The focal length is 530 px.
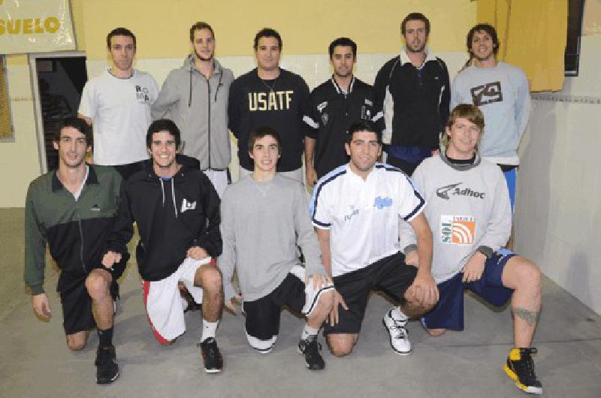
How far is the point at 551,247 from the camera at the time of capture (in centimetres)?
430

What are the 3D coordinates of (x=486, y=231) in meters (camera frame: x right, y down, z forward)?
(1.11, 0.20, 3.16)

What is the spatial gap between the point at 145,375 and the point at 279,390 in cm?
79

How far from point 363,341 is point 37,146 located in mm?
5493

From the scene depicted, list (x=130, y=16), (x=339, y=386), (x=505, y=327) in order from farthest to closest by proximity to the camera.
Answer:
1. (x=130, y=16)
2. (x=505, y=327)
3. (x=339, y=386)

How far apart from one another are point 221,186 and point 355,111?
1.24 meters

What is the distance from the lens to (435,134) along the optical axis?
4148mm

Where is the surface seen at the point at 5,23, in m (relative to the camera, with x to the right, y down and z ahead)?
(-3.60, -2.14, 6.45)

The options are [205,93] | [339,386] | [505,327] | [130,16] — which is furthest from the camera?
[130,16]

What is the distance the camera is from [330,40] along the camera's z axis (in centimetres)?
610

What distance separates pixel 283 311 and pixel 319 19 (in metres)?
3.67

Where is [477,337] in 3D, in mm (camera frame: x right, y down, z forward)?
(1115, 873, 3326)

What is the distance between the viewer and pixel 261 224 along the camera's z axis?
3102mm

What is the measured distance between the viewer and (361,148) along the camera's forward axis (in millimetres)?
3092

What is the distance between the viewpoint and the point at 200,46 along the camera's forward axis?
4.05 m

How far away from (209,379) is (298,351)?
573 mm

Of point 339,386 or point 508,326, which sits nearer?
point 339,386

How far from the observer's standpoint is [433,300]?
305 cm

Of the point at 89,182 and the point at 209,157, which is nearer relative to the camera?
the point at 89,182

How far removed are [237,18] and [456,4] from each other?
8.21 feet

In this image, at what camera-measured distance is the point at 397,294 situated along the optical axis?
10.3 feet

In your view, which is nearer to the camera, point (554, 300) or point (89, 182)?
point (89, 182)

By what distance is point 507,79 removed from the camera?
402 cm
